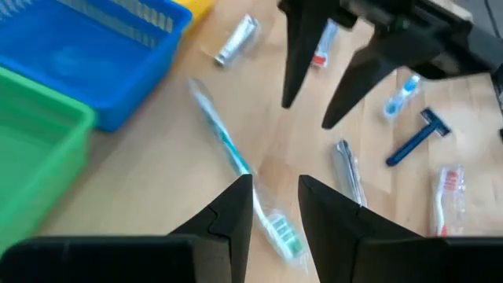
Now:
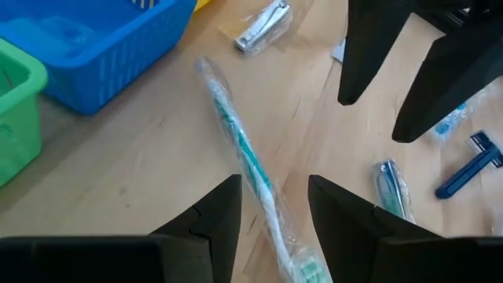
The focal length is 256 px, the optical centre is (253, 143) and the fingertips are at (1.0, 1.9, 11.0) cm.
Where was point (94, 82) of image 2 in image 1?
[119, 111]
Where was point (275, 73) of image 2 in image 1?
[249, 80]
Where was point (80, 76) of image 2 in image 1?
[114, 110]
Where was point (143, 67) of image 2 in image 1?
[148, 91]
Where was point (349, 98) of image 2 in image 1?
[286, 103]
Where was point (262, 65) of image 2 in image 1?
[239, 74]
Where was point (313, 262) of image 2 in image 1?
[282, 218]
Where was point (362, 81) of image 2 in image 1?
[293, 90]
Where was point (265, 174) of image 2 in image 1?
[244, 160]
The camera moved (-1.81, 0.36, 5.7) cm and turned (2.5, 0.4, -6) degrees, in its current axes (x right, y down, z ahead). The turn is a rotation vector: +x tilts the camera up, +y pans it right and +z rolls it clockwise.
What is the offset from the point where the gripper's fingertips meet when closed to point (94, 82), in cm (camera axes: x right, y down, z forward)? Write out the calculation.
Same point in image 1: (119, 111)
Lens distortion: small
With the camera's turn undone = (119, 111) rotated by (-2.5, -0.4, 6) degrees = (121, 108)
Disparity in x = 121 − 94 = 27 px
Pixels from centre = 121 − 253 = -132 px
Depth = (focal length × move right − pixels from centre × move ahead) ÷ disparity = (256 × (-1.81) − (-132) × 5.7) ÷ 27 = (-463.36 − (-752.4)) ÷ 27 = 289.04 ÷ 27 = 10.7 cm
Right of the camera = (x − centre x) × depth ÷ focal length = (94 − 253) × 10.7 ÷ 256 = -6.6 cm
Down from the camera = (y − centre y) × depth ÷ focal length = (82 − 143) × 10.7 ÷ 256 = -2.5 cm
From the fingertips = (right, down, depth) − fingertips = (-6.6, -2.5, 10.7) − (1.0, 1.9, 11.0) = (-7.6, -4.4, -0.3) cm
If I closed now, would that point be between the fingertips? no
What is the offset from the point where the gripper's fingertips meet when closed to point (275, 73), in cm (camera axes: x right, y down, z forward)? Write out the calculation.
Same point in image 1: (249, 80)
Lens distortion: small
With the camera's turn undone = (249, 80) rotated by (-2.5, -0.4, 6) degrees = (253, 92)
Disparity in x = 253 − 275 = -22 px
Pixels from centre = 253 − 253 = 0 px
Depth = (focal length × move right − pixels from centre × move ahead) ÷ disparity = (256 × (-1.81) − 0 × 5.7) ÷ (-22) = (-463.36 − 0) ÷ (-22) = -463.36 ÷ (-22) = 21.1 cm
Right of the camera = (x − centre x) × depth ÷ focal length = (275 − 253) × 21.1 ÷ 256 = 1.8 cm
Down from the camera = (y − centre y) × depth ÷ focal length = (73 − 143) × 21.1 ÷ 256 = -5.8 cm
From the fingertips = (right, down, depth) − fingertips = (1.8, -5.8, 21.1) − (1.0, 1.9, 11.0) = (0.8, -7.7, 10.1) cm
If I closed now, would that point be between the fingertips? no
